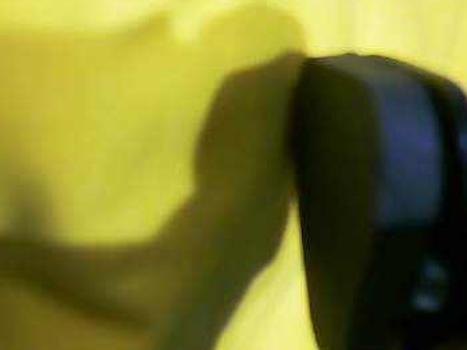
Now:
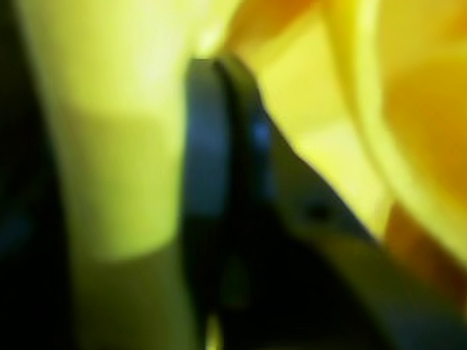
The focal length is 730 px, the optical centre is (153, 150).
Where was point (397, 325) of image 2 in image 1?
on the gripper
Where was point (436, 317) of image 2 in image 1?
on the gripper
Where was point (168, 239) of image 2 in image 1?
moved
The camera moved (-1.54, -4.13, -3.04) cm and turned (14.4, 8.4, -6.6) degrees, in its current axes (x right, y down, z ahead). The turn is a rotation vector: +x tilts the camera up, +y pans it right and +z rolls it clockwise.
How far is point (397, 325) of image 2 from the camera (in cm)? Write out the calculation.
In image 1: it moves with the camera, so can't triangulate
Depth by eye: about 7.0 cm
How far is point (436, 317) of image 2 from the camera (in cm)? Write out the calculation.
In image 1: it moves with the camera, so can't triangulate
Depth by eye: about 7.2 cm
